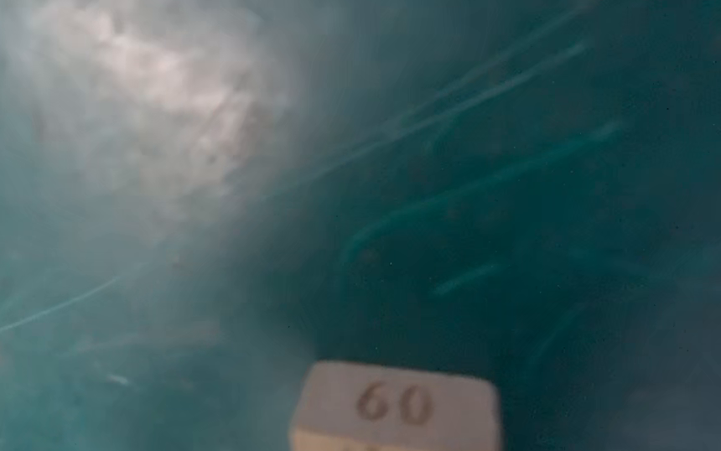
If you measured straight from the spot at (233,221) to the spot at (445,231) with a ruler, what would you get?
0.027m
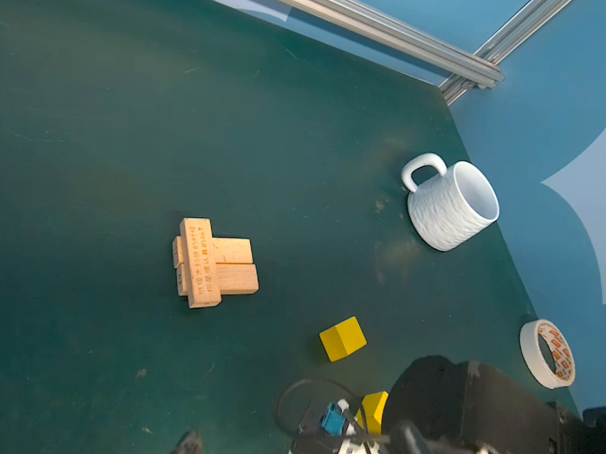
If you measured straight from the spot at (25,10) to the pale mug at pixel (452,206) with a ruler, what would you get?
0.527m
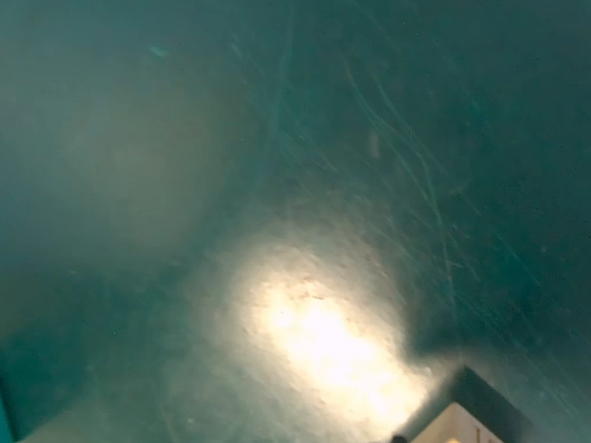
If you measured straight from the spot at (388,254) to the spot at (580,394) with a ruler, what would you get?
0.062m
